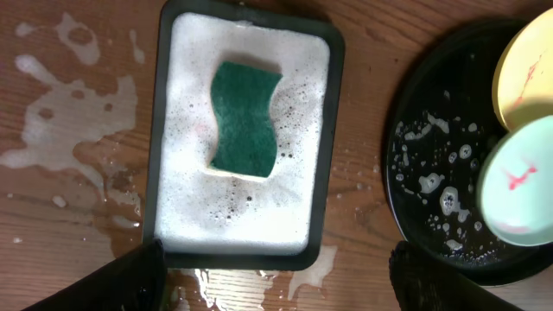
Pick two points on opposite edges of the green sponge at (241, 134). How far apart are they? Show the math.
Actual size: about 11.5 cm
Edge pixels: (239, 174), (247, 65)
Apparent size = sqrt((247 - 239)^2 + (174 - 65)^2) = 109 px
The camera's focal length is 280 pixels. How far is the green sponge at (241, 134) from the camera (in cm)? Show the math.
Depth = focal length * actual size / apparent size = 280 * 11.5 / 109 = 29.5 cm
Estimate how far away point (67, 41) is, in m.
0.28
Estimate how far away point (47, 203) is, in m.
0.29
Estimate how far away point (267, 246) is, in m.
0.33
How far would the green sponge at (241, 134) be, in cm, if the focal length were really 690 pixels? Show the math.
Depth = focal length * actual size / apparent size = 690 * 11.5 / 109 = 72.8 cm
